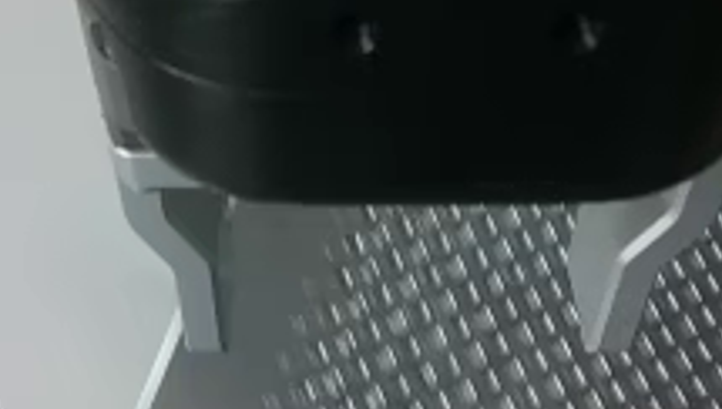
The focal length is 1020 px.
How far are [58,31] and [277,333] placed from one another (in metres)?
0.189

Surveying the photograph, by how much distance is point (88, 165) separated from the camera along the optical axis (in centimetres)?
47.9

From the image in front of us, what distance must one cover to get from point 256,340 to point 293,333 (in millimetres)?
18

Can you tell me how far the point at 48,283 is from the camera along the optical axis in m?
0.445

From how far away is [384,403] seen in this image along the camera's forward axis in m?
0.455

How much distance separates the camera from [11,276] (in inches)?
17.43

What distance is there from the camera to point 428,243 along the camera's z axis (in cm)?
50.4

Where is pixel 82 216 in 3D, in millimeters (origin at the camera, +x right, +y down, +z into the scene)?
(-128, 5, 466)

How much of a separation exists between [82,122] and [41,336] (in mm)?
112

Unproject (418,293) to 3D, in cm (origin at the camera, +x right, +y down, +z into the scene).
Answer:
(2.7, 4.3, 48.8)

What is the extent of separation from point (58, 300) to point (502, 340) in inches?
8.13

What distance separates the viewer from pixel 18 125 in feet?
1.576

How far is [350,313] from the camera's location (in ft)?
1.554

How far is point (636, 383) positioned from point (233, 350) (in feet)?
0.646

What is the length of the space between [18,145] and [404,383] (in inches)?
8.30

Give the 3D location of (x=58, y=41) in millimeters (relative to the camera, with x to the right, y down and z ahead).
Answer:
(-149, -80, 508)

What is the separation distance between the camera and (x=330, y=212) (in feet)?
1.632

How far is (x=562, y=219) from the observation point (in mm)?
530
